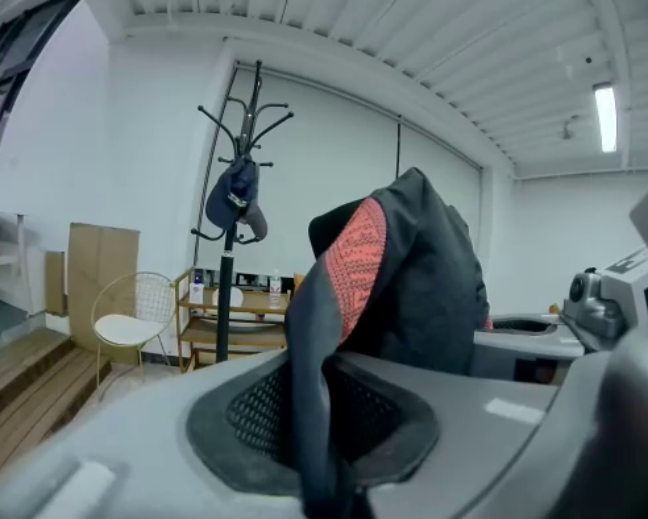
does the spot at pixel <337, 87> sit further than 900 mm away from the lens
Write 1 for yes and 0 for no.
1
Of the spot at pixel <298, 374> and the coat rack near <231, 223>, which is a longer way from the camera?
The coat rack near <231, 223>, it's more distant.
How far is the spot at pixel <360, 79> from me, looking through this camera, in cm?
Approximately 150.8 cm.
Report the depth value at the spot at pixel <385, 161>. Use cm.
Roughly 188.3 cm from the viewpoint.
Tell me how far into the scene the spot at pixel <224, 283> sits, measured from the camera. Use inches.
27.7 in or so.
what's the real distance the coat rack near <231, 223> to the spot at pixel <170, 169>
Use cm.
Roughly 98.1 cm.
